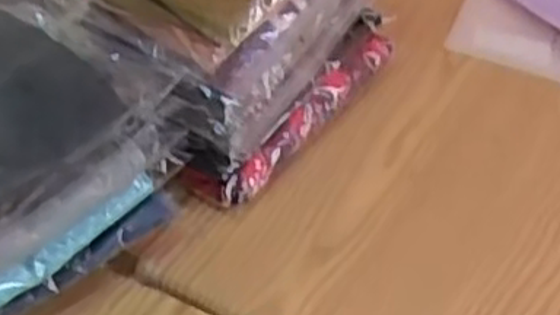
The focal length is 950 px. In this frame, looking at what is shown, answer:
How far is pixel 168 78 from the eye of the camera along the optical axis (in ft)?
2.293

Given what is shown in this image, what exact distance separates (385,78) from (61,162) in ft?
1.314

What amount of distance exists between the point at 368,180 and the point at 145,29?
0.252m

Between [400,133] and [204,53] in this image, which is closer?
[204,53]

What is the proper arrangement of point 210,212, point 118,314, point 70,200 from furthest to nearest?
point 210,212 → point 118,314 → point 70,200

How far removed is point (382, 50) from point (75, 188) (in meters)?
0.391

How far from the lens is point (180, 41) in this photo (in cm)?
70.8

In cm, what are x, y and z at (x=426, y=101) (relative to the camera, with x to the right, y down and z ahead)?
(14.3, -5.5, 94.1)

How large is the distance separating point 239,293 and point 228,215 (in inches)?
3.04

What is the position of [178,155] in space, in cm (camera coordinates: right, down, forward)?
(-7.8, -0.2, 73.1)

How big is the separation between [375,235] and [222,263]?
0.135 meters

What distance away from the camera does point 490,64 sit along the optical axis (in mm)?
996

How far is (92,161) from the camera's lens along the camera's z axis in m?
0.660

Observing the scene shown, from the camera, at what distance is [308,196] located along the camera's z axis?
0.820m

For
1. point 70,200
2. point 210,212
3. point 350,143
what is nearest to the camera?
point 70,200

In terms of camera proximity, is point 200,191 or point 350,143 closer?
point 200,191

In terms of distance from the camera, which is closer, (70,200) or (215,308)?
(70,200)

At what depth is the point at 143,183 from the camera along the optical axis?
702 millimetres

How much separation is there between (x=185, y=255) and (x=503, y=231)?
10.98 inches

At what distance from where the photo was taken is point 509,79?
98.5cm

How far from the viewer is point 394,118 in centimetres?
91.4

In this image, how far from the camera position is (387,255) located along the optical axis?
793mm

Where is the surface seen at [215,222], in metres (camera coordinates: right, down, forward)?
(-0.054, 0.053, 0.786)
